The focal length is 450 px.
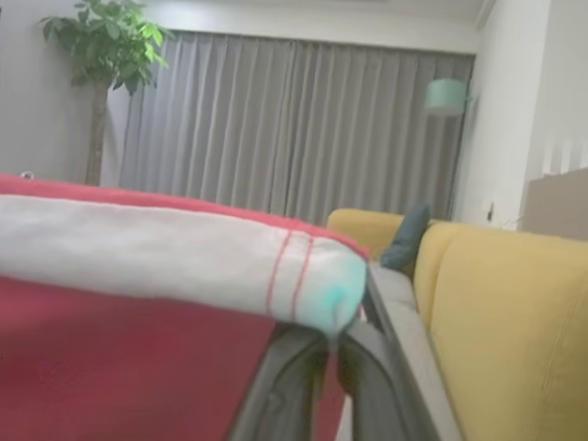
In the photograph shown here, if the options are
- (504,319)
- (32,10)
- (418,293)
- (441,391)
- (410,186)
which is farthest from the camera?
(410,186)

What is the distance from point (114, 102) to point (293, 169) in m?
1.648

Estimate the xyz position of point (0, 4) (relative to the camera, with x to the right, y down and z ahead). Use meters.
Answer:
(-1.783, -1.318, 2.833)

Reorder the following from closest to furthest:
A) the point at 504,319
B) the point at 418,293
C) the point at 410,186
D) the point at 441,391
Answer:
the point at 504,319 → the point at 441,391 → the point at 418,293 → the point at 410,186

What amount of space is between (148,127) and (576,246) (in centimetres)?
414.5

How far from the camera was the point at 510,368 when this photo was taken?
1.967 ft

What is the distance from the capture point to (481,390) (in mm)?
716

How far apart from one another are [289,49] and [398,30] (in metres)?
0.966

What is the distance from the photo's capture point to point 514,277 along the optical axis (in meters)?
0.701

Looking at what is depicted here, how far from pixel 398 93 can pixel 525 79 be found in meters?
1.944

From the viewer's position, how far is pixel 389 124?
3.868 meters

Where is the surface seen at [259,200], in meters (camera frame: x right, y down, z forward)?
(-0.309, -0.182, 4.070)

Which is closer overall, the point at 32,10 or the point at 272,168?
the point at 32,10

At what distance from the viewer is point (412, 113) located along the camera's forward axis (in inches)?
150.75

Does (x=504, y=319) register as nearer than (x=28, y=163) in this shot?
Yes

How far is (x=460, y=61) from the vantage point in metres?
3.752

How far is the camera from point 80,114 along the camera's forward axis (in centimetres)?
362.5

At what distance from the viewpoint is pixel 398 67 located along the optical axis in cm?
386.0

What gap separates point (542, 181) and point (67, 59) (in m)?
3.332

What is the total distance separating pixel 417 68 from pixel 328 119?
2.896 ft

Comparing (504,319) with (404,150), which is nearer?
(504,319)

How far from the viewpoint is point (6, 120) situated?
9.751ft

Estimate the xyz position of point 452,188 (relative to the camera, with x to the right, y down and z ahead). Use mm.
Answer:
(1360, -277, 3753)
